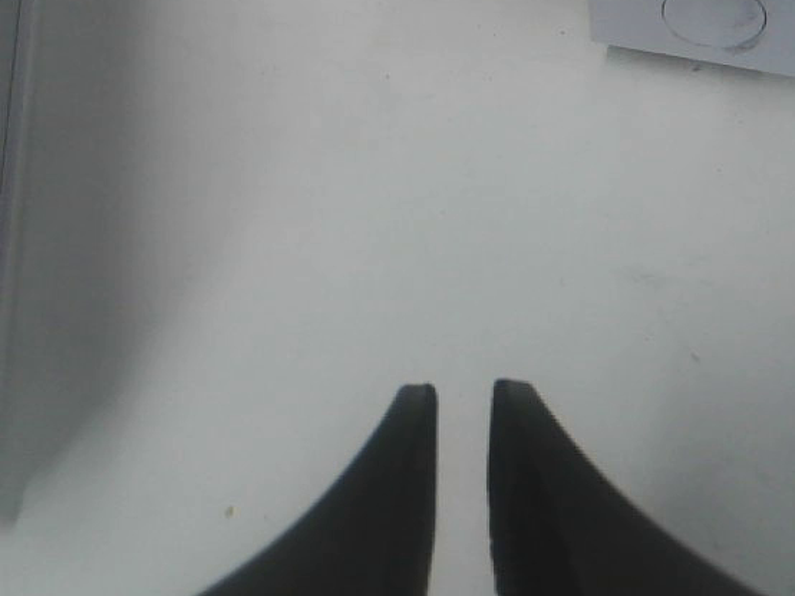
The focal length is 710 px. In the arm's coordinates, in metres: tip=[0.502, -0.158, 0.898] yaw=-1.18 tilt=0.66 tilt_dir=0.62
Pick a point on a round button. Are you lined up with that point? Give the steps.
Round button: pixel (712, 15)
Going straight down, the gripper lands at: (523, 446)
Gap right in the picture ~ 0.075 m
Gap up in the picture ~ 0.150 m
Picture right, in the arm's axes = (cos(yaw), sin(yaw)) = (cos(-1.18), sin(-1.18)) = (0.381, -0.925)
Picture up, in the arm's axes = (-sin(yaw), cos(yaw)) = (0.925, 0.381)
Move = gap right * picture right + gap up * picture up = 0.075 * (0.381, -0.925) + 0.150 * (0.925, 0.381) = (0.167, -0.012) m
Target = tip + move = (0.502, -0.158) + (0.167, -0.012) = (0.669, -0.170) m
Length of the move = sqrt(0.167**2 + (-0.012)**2) = 0.167 m
Lined up (within 0.02 m)? 0.167 >= 0.02, so no
